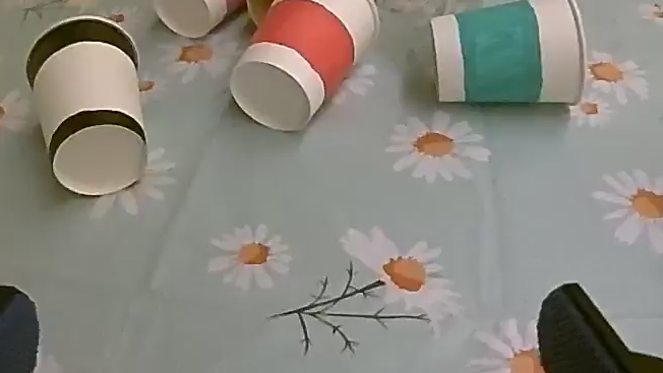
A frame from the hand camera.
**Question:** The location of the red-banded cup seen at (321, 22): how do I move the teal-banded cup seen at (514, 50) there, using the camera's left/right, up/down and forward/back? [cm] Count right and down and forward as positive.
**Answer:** -11.3, -1.7, 2.3

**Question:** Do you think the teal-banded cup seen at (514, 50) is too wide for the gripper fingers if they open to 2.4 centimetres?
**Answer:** Yes

